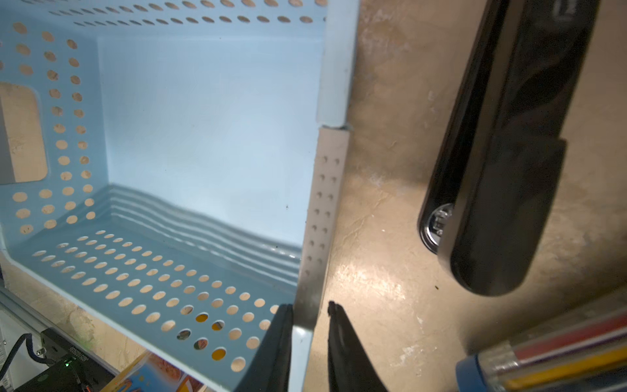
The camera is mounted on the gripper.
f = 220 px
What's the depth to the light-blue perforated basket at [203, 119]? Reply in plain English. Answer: The distance between the lens and the light-blue perforated basket at [203, 119] is 0.193 m.
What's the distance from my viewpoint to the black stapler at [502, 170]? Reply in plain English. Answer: From the viewpoint of this photo, the black stapler at [502, 170] is 0.088 m away.
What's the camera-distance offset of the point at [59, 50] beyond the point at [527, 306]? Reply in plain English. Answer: The distance from the camera to the point at [59, 50] minus the distance to the point at [527, 306] comes out to 0.062 m.
